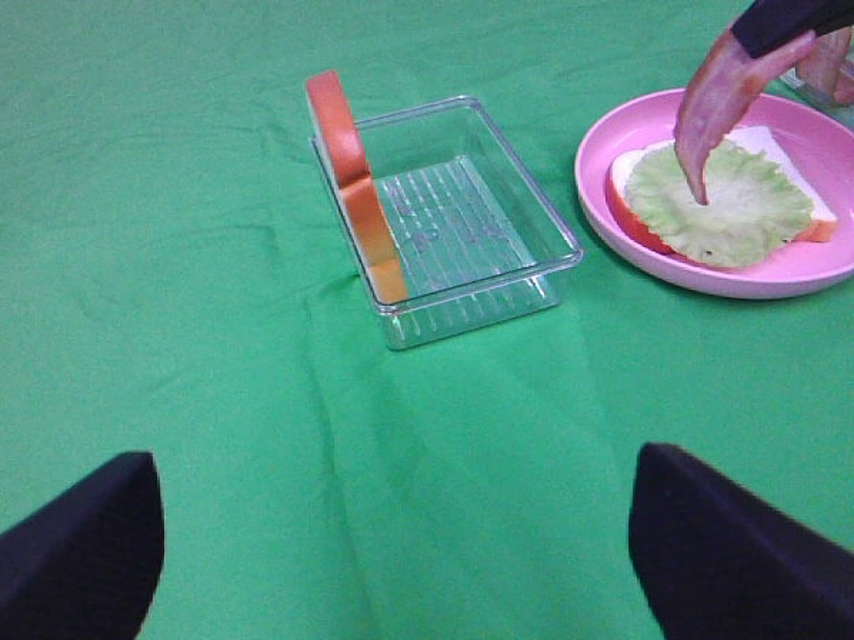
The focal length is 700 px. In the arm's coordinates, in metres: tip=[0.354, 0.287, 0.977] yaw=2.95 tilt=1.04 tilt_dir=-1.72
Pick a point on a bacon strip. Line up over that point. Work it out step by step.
Bacon strip: at (729, 79)
Where the gripper would land: below the image
Offset right in the image: about 0.177 m
Offset up in the image: about 0.288 m
Image right, in the arm's axes = (cos(yaw), sin(yaw)) = (cos(2.95), sin(2.95)) = (-0.982, 0.190)
Image up, in the arm's axes = (-sin(yaw), cos(yaw)) = (-0.190, -0.982)
Move = offset right * image right + offset up * image up = 0.177 * (-0.982, 0.190) + 0.288 * (-0.190, -0.982) = (-0.229, -0.249) m
Goal = tip + move = (0.354, 0.287) + (-0.229, -0.249) = (0.125, 0.038) m
Distance to move = sqrt((-0.229)^2 + (-0.249)^2) = 0.338 m
Lined up to begin with (within 0.02 m)? 0.338 >= 0.02, so no
